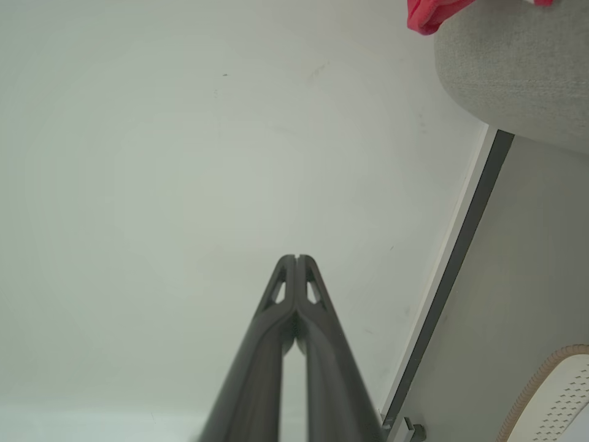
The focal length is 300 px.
(1) Seen from the camera, which is farther off, pixel 84,236 or pixel 316,86?
Solution: My answer is pixel 84,236.
(2) Along the viewing direction, how far away is pixel 208,37?
Solution: It's roughly 53.2 cm from the lens.
(3) Need depth of pixel 353,99 from the camera.
Solution: It's roughly 58.4 cm from the lens.
